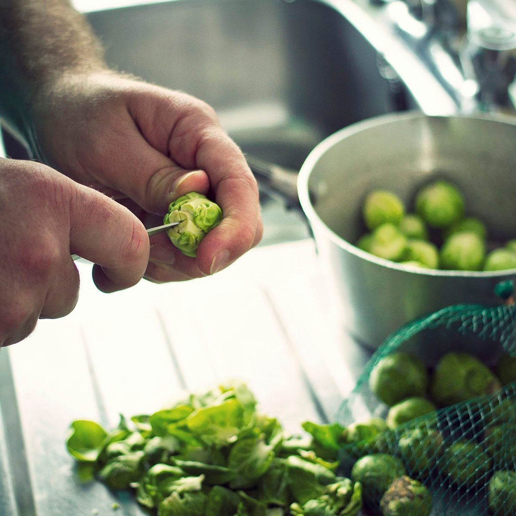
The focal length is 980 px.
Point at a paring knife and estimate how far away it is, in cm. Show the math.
Pixel: (149, 233)
Endpoints: (72, 258), (180, 222)
Span in pixels = √((180 − 72)² + (258 − 222)²) = 114 px
True span ≈ 5.2 cm
Distance from the camera = focal length × true span / span in pixels = 980 × 5.2 / 114 = 44.7 cm
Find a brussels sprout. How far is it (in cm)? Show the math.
Pixel: (461, 379)
Endpoints: (431, 382), (494, 376)
Span in pixels = √((494 − 431)² + (382 − 376)²) = 63 px
True span ≈ 3.6 cm
Distance from the camera = focal length × true span / span in pixels = 980 × 3.6 / 63 = 56.0 cm
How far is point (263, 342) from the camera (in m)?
0.633
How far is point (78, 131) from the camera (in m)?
0.496
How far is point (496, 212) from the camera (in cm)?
70.8
